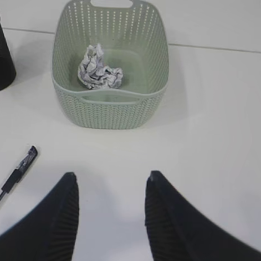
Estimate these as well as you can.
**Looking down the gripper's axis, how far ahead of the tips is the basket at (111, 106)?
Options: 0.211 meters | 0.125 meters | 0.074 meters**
0.211 meters

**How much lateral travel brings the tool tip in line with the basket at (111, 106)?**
0.004 meters right

